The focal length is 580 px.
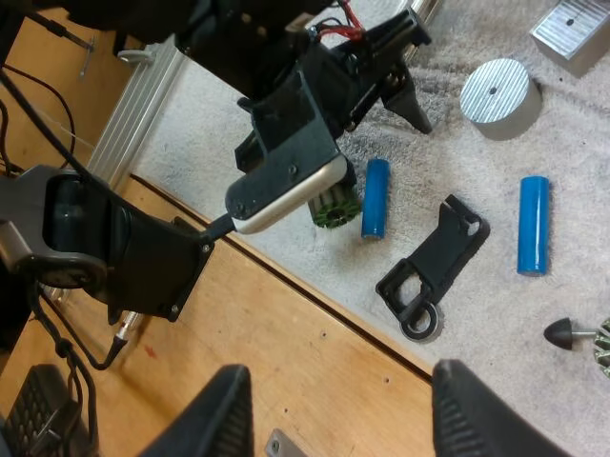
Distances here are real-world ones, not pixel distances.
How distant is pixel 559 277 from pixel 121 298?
15.22 inches

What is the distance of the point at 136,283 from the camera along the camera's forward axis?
0.56m

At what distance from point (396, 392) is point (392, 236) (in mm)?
120

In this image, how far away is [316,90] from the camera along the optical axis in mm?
356

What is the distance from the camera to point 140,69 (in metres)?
0.75

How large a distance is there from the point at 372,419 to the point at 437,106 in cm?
25.0

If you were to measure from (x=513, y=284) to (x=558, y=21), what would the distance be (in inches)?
7.05

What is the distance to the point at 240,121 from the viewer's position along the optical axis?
624 millimetres

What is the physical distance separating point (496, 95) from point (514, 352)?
0.18m

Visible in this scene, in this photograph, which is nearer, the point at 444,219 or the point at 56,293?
the point at 444,219

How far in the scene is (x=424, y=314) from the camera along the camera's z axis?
1.369ft

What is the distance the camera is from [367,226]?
1.510 feet

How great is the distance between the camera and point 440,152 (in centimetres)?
45.5

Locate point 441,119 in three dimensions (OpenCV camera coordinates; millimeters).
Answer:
(103, -95, 463)

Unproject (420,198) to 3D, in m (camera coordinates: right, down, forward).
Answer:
(0.085, -0.031, 0.455)

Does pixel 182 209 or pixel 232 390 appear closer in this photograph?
pixel 232 390

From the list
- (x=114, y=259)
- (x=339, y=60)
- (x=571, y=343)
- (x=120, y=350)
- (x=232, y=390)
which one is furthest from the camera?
(x=120, y=350)

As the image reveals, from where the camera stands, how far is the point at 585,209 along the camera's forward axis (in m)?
0.38

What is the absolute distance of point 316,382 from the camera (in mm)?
465

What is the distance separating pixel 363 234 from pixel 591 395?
7.73 inches

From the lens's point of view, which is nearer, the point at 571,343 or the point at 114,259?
the point at 571,343

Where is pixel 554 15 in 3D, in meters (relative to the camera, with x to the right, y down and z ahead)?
(0.164, -0.151, 0.395)

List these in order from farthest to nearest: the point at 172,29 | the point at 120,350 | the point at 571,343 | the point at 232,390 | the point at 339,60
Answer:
the point at 120,350 > the point at 339,60 > the point at 571,343 > the point at 172,29 > the point at 232,390
